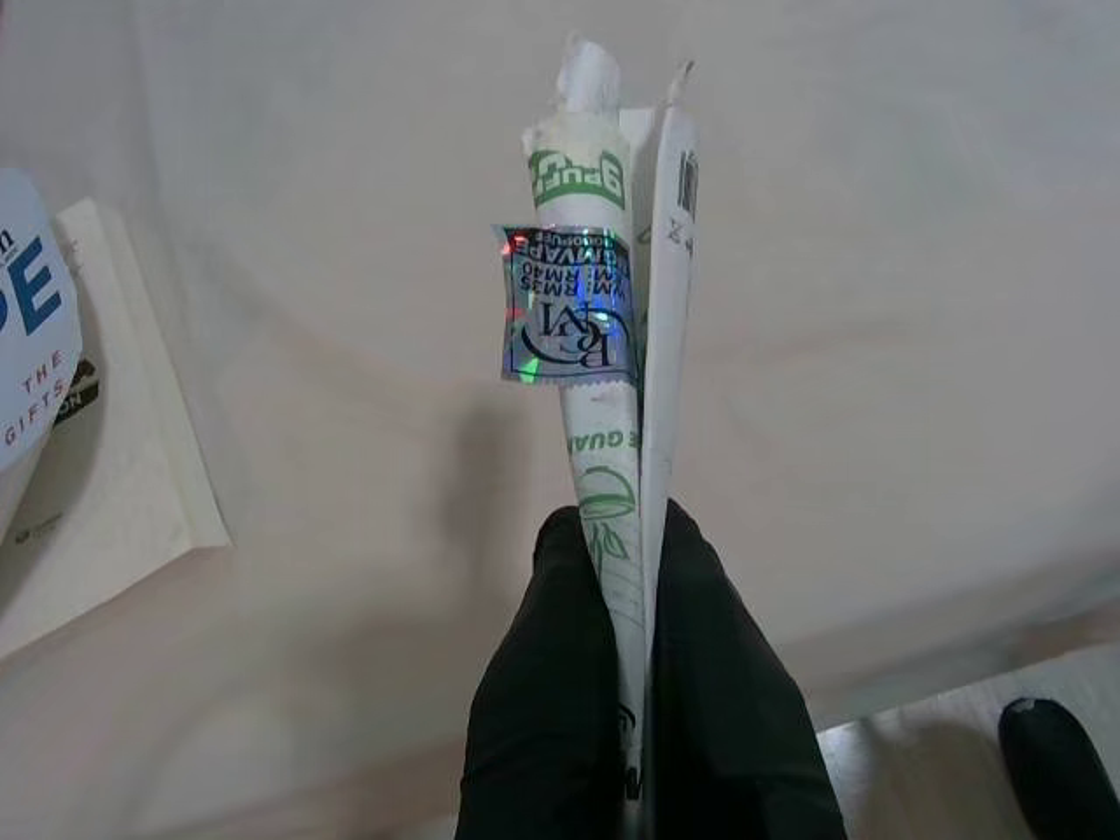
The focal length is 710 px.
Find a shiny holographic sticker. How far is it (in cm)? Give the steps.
Pixel: (569, 301)
Endpoints: (508, 306), (632, 303)
Apparent size = sqrt((632 - 508)**2 + (306 - 303)**2) = 124 px
Physical size ~ 1.4 cm
Distance = focal length * physical size / apparent size = 710 * 1.4 / 124 = 8.0 cm
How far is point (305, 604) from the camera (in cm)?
25.8
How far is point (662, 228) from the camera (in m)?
0.087
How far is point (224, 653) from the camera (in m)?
0.256
